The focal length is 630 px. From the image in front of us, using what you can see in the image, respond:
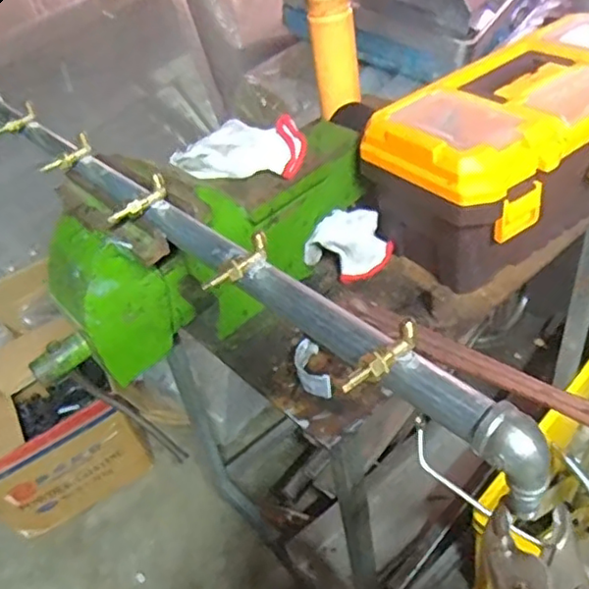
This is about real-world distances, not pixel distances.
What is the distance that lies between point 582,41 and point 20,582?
4.859 feet

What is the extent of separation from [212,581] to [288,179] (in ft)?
3.007

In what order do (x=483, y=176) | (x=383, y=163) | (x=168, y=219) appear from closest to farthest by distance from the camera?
(x=168, y=219), (x=483, y=176), (x=383, y=163)

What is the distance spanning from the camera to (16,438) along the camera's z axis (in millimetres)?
1329

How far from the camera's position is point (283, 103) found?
5.469 ft

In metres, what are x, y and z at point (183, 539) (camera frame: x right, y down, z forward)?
(-0.247, 0.543, 1.377)

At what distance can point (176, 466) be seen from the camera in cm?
155.1

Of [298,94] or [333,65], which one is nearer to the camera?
[333,65]

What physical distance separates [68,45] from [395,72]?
0.957m

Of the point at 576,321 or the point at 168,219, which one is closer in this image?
the point at 168,219

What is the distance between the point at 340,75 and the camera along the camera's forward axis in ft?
3.436

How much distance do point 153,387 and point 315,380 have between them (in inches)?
37.00

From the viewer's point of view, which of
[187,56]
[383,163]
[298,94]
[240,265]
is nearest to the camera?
[240,265]

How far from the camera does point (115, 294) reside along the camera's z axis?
0.661 meters

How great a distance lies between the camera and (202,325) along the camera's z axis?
78.6 centimetres

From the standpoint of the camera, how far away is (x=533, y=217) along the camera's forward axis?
0.730 meters

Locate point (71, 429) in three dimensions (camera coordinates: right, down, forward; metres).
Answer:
(-0.500, 0.302, 1.397)

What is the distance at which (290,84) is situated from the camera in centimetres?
170.3

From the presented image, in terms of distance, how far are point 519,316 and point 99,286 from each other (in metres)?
1.314

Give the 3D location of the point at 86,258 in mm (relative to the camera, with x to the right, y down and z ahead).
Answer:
(-209, -36, 635)

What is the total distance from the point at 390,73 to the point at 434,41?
148mm

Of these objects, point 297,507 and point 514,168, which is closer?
point 514,168

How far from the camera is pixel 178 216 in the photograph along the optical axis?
60.5 cm
